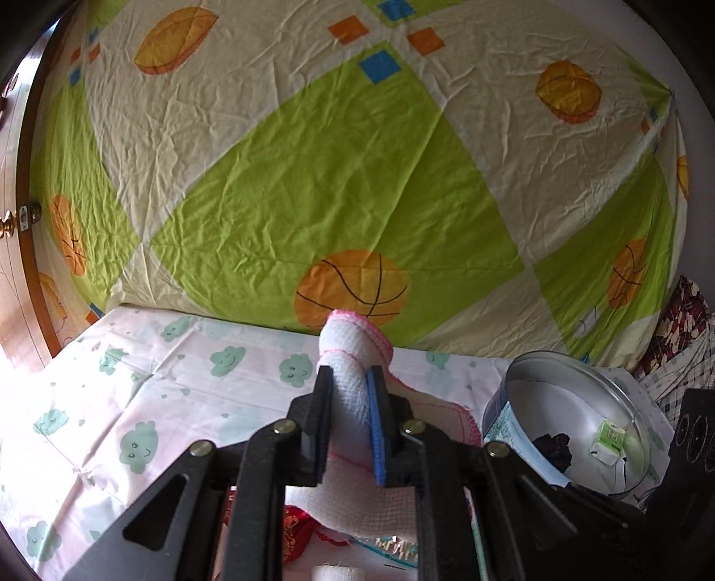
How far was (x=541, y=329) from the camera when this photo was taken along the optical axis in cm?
40.4

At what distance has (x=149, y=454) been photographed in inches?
7.25

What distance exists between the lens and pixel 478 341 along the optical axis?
42.1cm

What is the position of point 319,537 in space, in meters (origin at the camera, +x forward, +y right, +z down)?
(0.156, -0.024, 0.181)

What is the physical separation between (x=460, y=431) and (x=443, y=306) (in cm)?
27.3

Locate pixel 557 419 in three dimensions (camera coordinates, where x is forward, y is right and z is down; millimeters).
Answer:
(284, 300, 165)

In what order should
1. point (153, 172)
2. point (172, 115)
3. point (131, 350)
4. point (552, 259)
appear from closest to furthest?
point (172, 115), point (153, 172), point (131, 350), point (552, 259)

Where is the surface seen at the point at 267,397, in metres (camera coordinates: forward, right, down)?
(0.295, -0.095, 0.107)

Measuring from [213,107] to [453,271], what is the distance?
37.1 centimetres

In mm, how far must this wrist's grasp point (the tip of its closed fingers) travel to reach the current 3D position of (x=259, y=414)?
190

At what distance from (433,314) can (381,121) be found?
0.882 feet

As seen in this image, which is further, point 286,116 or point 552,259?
point 552,259

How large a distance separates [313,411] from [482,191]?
1.018 feet

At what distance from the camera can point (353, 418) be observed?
108 millimetres

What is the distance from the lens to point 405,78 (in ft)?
0.729

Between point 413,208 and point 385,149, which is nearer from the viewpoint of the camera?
point 385,149

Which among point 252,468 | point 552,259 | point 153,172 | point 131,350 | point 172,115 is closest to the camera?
point 252,468

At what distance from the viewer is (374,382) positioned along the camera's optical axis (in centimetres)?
10.9

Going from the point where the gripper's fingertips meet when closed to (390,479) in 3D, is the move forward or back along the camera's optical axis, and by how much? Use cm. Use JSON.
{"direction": "back", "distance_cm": 6.3}

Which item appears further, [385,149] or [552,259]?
[552,259]

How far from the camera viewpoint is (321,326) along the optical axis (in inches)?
15.61

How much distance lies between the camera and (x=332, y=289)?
0.351 metres

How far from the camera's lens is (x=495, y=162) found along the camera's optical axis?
261 mm

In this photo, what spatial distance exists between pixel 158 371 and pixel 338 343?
11.62 inches

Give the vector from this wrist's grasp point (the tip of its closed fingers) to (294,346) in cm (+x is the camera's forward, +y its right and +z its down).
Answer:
(26.0, -8.0, 2.5)

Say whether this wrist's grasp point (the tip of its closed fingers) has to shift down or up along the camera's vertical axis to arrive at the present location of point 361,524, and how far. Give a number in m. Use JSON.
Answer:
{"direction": "down", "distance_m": 0.053}

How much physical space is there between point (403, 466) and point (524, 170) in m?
0.357
